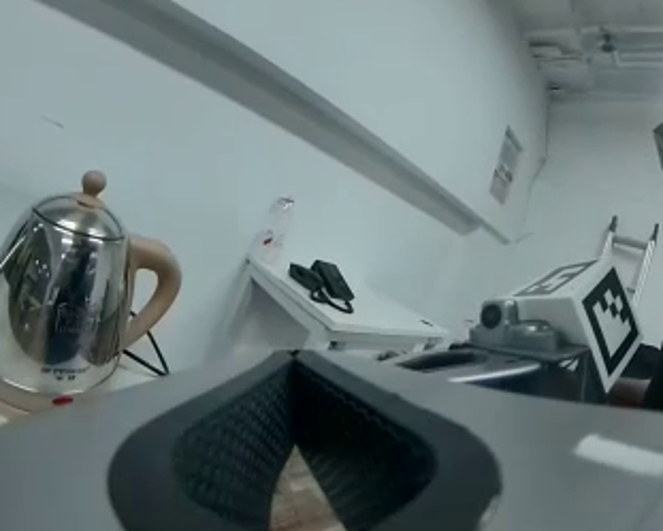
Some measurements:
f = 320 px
(1) between the spot at (246, 35) and the spot at (297, 73) which is further from camera
Solution: The spot at (297, 73).
(2) The spot at (141, 150) — depth? Use meters. Roughly is fine.
Solution: 0.92 metres.
(3) What's the distance between the spot at (141, 150) and the spot at (301, 30)? Use meters. Roughly is fine.
Solution: 0.71 metres.
(4) What's the range from the camera to the spot at (538, 146)? Use meters. Roughly is fine.
Solution: 2.68 metres.
(5) From the camera's point of view, is the spot at (427, 276) or the spot at (335, 11) farther away?
Solution: The spot at (427, 276).
